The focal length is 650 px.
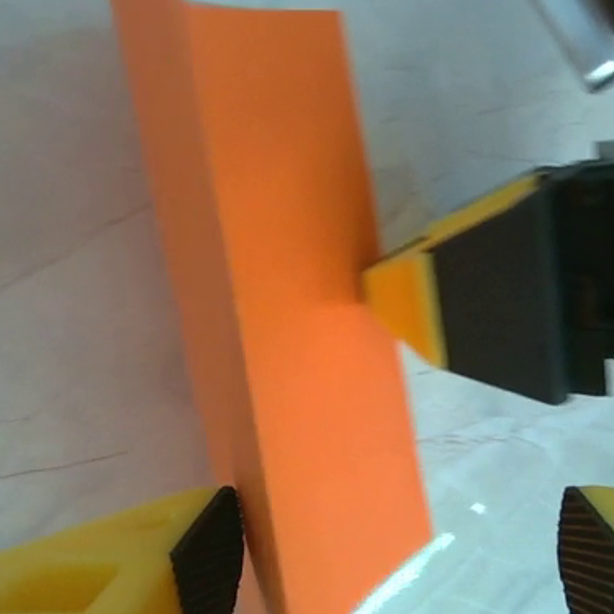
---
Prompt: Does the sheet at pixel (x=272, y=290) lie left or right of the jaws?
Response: left

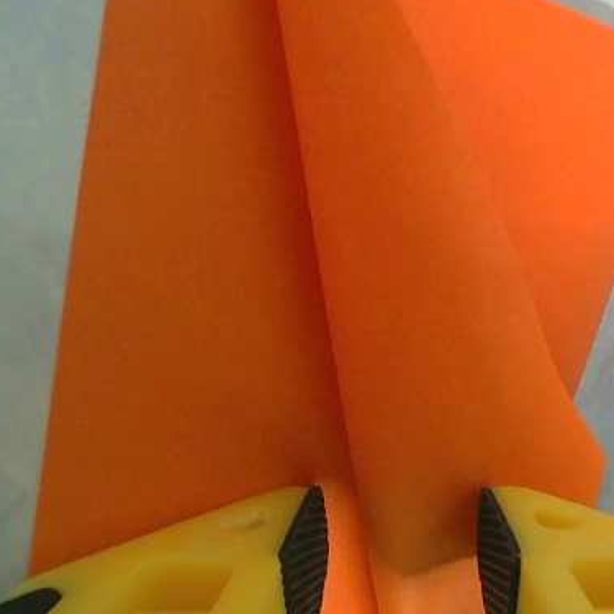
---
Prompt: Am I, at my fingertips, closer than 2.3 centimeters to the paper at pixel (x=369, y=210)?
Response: no

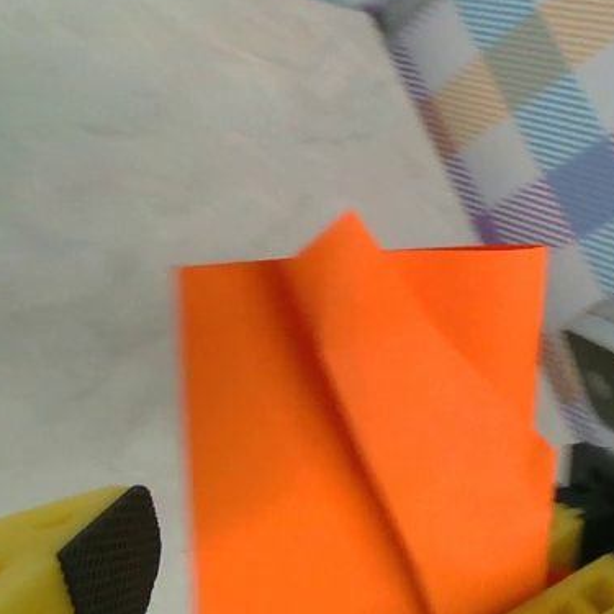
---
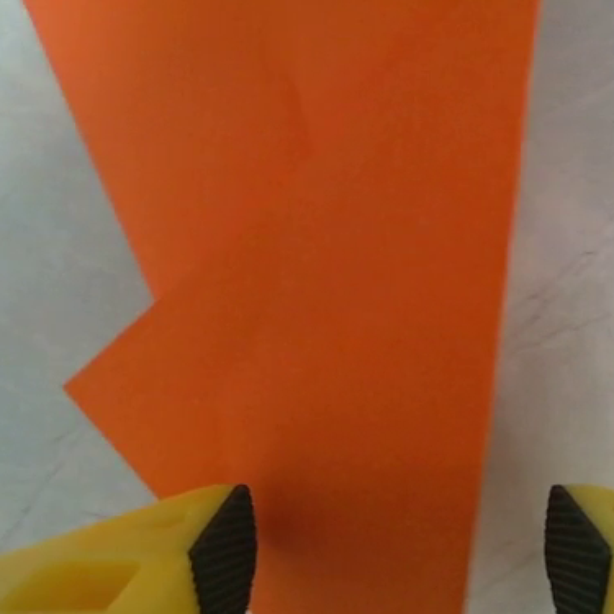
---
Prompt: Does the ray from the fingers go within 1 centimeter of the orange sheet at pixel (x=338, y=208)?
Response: no

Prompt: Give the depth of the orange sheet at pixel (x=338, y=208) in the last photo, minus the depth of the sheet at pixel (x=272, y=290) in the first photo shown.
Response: -4.7 centimeters

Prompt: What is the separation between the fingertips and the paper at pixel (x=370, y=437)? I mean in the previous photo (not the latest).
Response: ~6.0 centimeters

